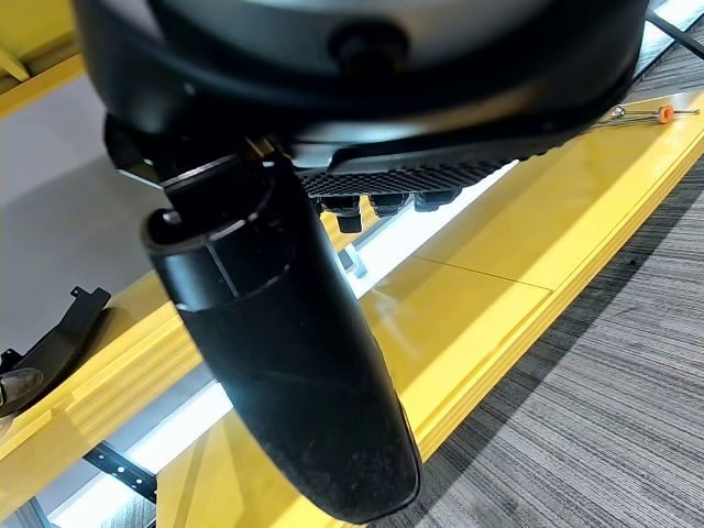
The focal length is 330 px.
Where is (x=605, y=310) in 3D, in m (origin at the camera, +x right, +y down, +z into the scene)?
(0.527, 0.073, 0.681)

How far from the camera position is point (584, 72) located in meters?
0.05

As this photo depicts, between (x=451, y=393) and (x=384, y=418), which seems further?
(x=451, y=393)

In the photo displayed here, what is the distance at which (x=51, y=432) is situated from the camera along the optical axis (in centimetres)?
29.4

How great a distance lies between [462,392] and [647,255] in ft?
1.92

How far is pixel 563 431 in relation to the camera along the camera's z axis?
0.55 meters

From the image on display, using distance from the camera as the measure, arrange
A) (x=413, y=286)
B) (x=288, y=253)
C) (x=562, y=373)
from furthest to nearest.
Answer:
(x=413, y=286) > (x=562, y=373) > (x=288, y=253)

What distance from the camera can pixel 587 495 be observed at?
46.9 centimetres

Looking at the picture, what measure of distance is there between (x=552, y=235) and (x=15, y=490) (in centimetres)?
86.1

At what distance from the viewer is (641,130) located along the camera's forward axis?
0.82 meters

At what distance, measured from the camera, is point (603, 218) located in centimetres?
63.9

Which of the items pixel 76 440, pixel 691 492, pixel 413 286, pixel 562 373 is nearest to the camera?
pixel 76 440

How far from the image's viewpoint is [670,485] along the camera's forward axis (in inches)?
16.69

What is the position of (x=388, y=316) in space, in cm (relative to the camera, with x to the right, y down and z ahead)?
(8.7, 9.3, 74.6)

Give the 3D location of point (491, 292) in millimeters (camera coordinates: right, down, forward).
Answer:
(271, 32, 635)

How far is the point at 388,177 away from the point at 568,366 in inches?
28.22

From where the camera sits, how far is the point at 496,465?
56.8 cm

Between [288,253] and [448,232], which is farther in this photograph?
[448,232]

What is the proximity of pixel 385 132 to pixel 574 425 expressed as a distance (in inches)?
26.47

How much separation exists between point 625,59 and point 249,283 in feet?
0.23

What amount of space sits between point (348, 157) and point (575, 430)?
2.188 feet

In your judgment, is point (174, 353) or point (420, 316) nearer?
point (174, 353)

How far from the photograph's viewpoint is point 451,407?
19.25 inches
